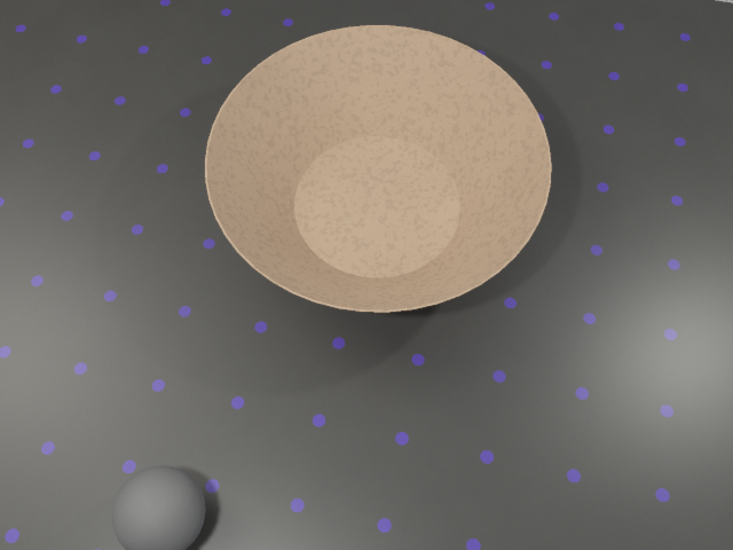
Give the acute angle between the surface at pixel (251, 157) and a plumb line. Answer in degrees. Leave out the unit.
41

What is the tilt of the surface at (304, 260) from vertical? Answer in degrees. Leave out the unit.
41

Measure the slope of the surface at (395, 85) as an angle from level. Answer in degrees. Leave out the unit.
49

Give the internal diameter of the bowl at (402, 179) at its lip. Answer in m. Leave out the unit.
0.243

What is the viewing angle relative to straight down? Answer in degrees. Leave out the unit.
27

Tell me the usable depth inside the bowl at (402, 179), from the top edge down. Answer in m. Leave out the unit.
0.066

